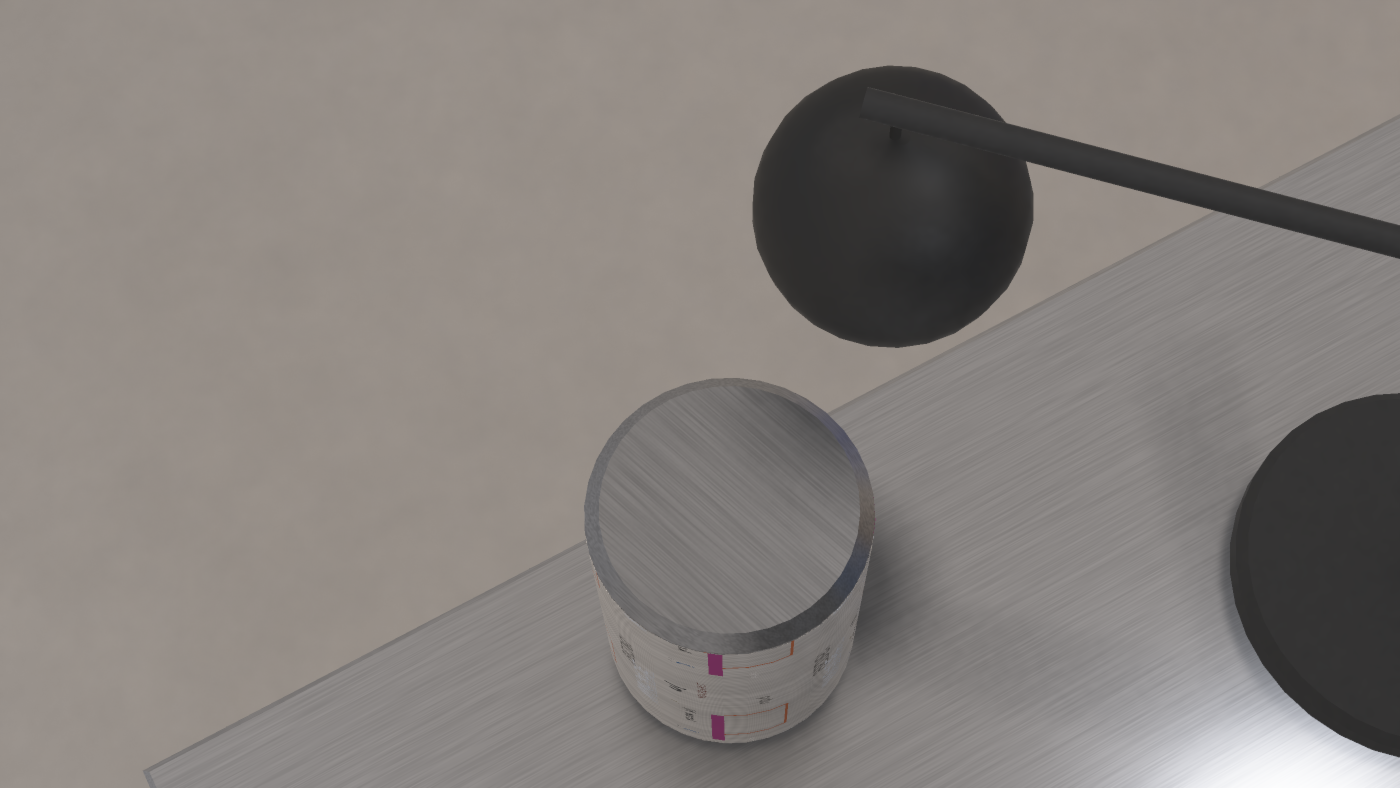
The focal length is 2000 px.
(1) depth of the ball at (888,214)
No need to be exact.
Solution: 0.45m from the camera.
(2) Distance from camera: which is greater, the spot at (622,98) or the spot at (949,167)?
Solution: I think the spot at (622,98).
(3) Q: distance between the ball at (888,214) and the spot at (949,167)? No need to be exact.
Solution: Roughly 0.02m.
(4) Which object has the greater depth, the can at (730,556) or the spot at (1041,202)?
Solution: The spot at (1041,202) sits farther back.
